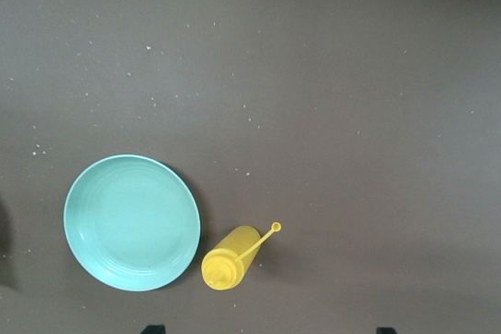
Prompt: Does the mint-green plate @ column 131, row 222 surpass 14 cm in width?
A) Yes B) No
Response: A)

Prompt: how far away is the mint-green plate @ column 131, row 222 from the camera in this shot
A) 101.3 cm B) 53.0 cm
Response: B)

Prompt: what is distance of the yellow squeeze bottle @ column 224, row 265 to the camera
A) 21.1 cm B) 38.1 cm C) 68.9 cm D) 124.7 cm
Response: B)

